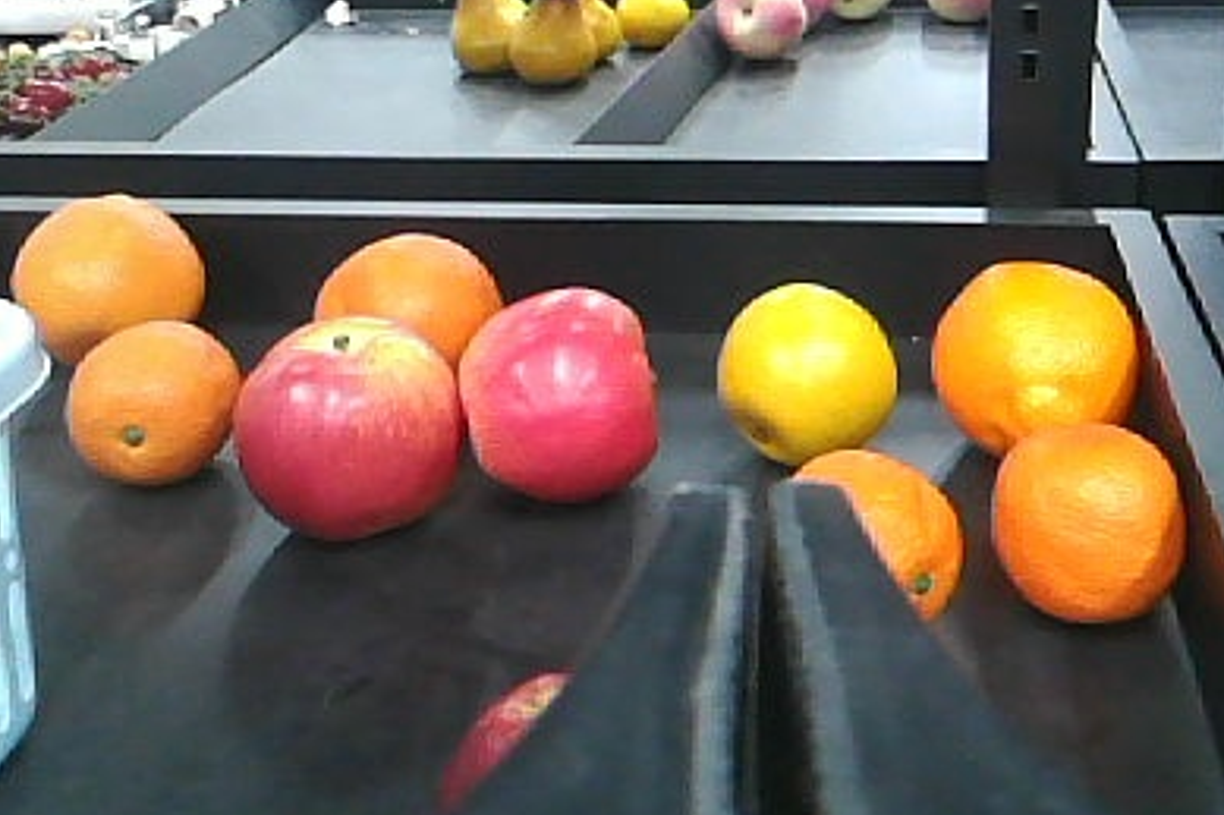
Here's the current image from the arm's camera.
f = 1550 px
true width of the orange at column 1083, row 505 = 7.0 cm
